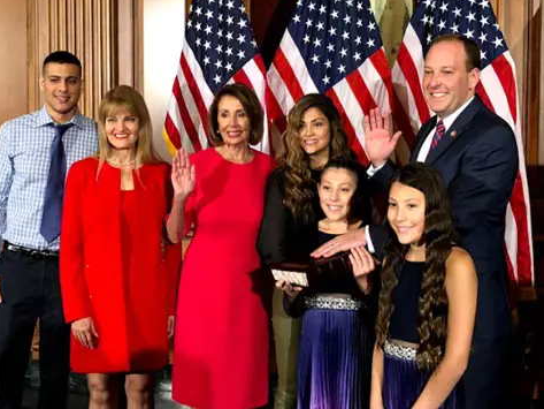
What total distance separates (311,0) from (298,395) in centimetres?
239

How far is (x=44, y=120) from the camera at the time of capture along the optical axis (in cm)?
353

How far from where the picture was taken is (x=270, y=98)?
14.7 feet

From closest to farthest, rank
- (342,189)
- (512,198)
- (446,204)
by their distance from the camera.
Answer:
(446,204)
(342,189)
(512,198)

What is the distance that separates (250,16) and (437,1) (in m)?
1.47

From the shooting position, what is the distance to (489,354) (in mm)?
2752

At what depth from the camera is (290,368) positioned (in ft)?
10.6

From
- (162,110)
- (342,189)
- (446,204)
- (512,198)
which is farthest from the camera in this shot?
(162,110)

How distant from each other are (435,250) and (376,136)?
1032 mm

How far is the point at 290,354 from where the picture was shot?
10.6 ft

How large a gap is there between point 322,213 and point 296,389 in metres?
0.76

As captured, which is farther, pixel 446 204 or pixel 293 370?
pixel 293 370

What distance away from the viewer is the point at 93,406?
330 cm

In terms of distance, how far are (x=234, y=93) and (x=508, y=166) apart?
1.15 metres

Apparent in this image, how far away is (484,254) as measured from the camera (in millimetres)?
2713

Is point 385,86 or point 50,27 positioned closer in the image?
point 385,86

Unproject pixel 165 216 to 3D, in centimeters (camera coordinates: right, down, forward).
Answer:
(-45, 5, 328)

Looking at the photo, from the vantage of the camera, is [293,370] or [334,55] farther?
[334,55]

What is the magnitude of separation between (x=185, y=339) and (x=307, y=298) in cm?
58

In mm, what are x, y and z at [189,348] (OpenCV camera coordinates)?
(-344, 598, 3231)

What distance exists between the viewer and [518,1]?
438 centimetres

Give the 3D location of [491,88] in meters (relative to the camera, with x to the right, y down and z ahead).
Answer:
(1.09, -0.58, 3.87)

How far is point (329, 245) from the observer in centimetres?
282
